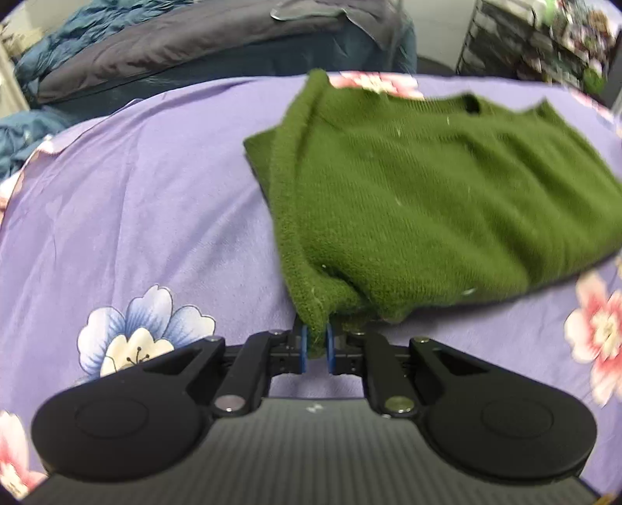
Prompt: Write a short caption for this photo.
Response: Gripper pinching a green knitted garment

Prompt: Guess how far the green sweater at column 428, row 194 is from the lens.
Response: The green sweater at column 428, row 194 lies at roughly 220 mm from the camera.

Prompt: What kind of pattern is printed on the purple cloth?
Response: The purple cloth is printed with large flowers.

Prompt: Roughly how far is the green sweater at column 428, row 194 from the spot at column 450, row 294 in the actual scene?
Response: The distance from the green sweater at column 428, row 194 to the spot at column 450, row 294 is 84 mm.

Prompt: What distance is the spot at column 202, row 82 from the camera at?
Response: The scene depth at the spot at column 202, row 82 is 733 mm.

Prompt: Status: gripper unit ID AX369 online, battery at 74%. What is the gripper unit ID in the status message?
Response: The gripper unit ID is AX369.

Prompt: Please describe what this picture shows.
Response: A black gripper is holding the edge of a green knitted garment lying on a purple floral cloth, with some bedding and a black rack in the background.

